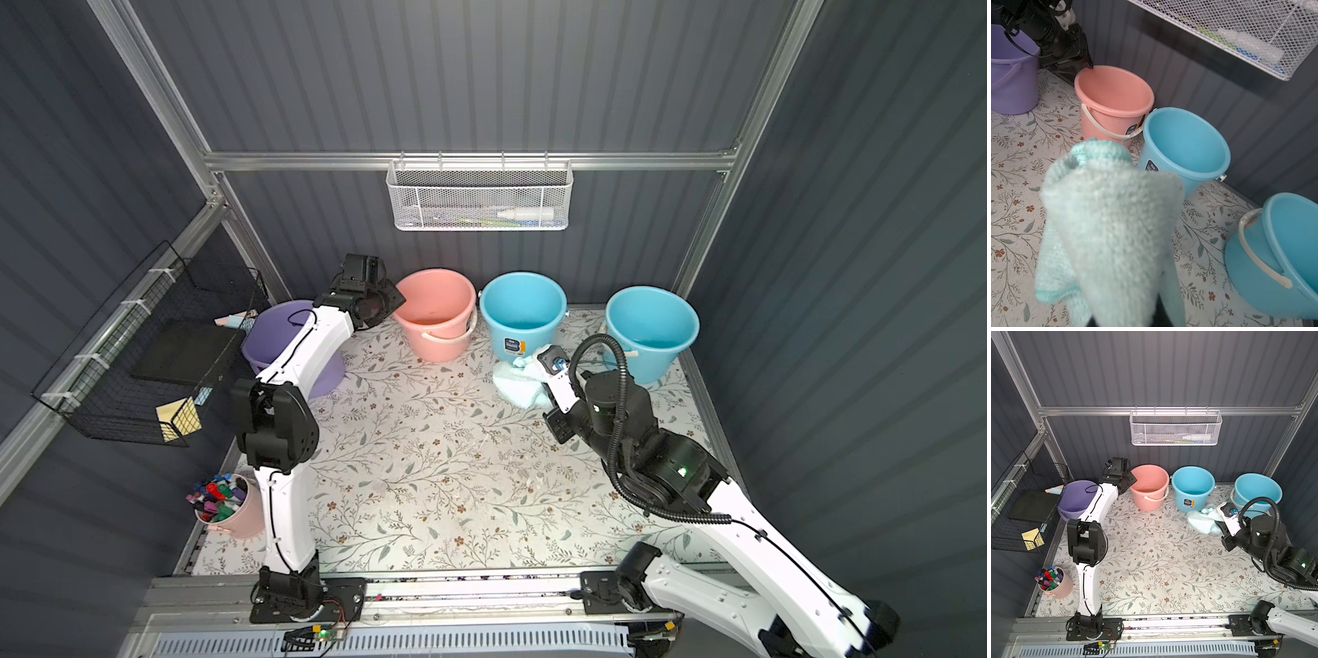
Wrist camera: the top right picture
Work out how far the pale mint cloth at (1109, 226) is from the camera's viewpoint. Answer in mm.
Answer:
53 millimeters.
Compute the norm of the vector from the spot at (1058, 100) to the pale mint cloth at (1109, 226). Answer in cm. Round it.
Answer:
73 centimeters.
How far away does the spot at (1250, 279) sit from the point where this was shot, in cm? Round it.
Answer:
43 centimeters.
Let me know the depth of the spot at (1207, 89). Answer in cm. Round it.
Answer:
56 centimeters.
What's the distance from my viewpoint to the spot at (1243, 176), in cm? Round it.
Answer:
67 centimeters.
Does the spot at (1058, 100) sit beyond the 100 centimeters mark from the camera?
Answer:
No.
